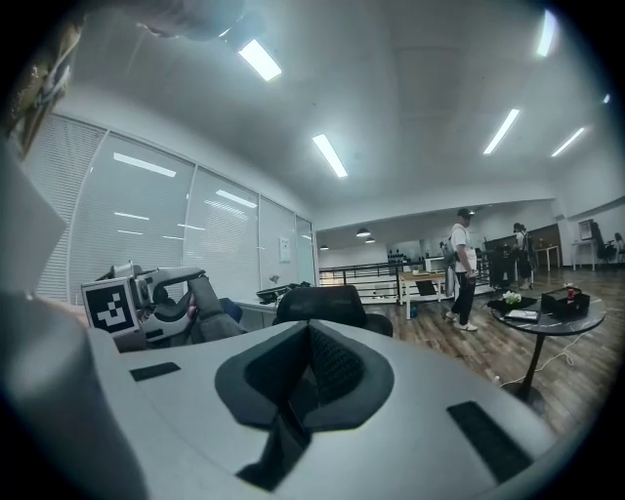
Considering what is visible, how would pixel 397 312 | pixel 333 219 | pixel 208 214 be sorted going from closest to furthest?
1. pixel 208 214
2. pixel 397 312
3. pixel 333 219

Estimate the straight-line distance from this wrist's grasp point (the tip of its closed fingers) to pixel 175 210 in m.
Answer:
1.83

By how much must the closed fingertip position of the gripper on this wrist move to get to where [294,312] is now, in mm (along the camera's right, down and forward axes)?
(-64, 223, 477)

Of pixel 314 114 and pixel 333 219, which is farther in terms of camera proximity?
pixel 333 219

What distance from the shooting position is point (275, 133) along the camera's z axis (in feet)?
7.17

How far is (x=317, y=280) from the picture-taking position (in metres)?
3.92

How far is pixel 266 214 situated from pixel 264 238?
45.6 cm

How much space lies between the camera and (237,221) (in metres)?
1.94

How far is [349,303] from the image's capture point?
51.2 cm

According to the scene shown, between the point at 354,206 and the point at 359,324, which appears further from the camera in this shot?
the point at 354,206

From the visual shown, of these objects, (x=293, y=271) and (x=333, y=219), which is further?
(x=333, y=219)

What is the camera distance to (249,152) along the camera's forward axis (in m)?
2.25

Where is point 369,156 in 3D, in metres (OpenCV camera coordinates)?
(1.290, -2.000, 2.851)

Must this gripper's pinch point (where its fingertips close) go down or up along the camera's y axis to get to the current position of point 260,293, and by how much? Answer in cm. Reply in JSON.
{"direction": "down", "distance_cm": 50.4}

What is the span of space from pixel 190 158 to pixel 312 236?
3.17m

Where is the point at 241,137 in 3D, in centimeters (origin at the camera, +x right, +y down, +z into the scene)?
(-120.9, -190.7, 207.6)

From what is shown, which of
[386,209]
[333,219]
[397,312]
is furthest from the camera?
[333,219]

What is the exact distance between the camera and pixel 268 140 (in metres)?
2.28

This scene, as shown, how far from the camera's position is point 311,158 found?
2779mm

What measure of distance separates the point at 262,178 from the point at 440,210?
4.14m

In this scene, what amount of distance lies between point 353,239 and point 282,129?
406.6cm

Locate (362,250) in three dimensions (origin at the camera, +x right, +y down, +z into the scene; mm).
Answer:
(1855, 129, 5157)

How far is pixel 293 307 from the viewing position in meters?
0.60

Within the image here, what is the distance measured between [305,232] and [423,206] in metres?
3.06

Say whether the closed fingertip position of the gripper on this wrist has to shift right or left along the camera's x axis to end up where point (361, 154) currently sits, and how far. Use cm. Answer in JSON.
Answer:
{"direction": "right", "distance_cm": 109.8}

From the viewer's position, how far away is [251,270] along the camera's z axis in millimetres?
2043

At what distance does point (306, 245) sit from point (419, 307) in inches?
118.29
